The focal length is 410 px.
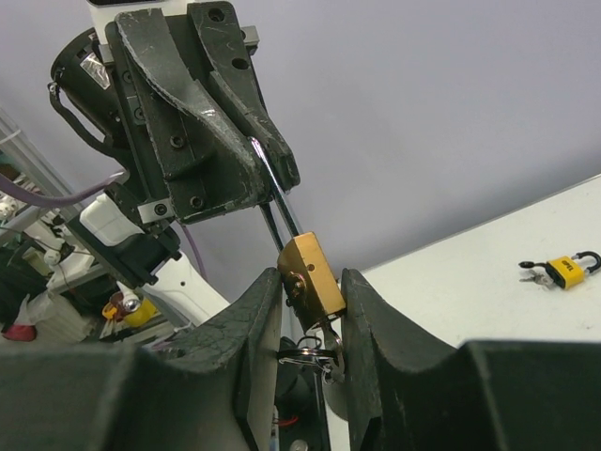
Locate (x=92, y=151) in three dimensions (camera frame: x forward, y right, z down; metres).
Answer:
(0.712, -0.356, -0.127)

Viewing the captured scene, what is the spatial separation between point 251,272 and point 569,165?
701 millimetres

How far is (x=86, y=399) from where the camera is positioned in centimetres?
3.1

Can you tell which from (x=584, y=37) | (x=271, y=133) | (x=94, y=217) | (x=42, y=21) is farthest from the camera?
(x=584, y=37)

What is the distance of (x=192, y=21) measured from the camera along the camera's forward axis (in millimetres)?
186

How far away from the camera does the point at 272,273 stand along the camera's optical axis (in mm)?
134

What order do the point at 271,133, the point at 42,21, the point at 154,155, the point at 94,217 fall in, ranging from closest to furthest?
the point at 271,133 < the point at 154,155 < the point at 94,217 < the point at 42,21

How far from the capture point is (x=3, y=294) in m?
2.231

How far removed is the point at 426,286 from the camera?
0.757m

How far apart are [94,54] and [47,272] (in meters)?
2.343

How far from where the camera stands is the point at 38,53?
0.619 metres

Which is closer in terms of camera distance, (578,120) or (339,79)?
(339,79)

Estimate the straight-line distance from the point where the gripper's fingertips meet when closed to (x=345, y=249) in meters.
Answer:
0.737

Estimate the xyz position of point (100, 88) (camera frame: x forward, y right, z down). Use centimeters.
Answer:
(25.2, -12.1, -8.3)

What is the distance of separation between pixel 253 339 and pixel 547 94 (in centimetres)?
82.2

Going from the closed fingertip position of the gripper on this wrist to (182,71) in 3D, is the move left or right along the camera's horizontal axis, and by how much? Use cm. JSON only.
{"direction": "left", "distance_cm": 5.4}

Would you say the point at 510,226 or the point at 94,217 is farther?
the point at 510,226

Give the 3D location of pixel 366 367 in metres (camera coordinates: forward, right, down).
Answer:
(0.079, 0.013, 0.028)

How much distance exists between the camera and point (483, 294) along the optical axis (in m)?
0.688

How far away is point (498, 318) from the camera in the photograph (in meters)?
0.640

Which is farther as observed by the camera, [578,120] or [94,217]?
[578,120]

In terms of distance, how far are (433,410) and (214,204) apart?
15.7cm

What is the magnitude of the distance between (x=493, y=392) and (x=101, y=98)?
0.277 metres

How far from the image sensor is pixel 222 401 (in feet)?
0.175

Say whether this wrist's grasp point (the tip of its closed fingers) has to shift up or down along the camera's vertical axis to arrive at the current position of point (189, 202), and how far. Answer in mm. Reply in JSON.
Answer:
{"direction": "up", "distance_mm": 29}

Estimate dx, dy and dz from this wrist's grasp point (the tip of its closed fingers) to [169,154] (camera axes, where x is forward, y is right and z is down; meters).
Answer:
(0.038, -0.063, -0.050)

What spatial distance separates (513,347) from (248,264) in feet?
2.863
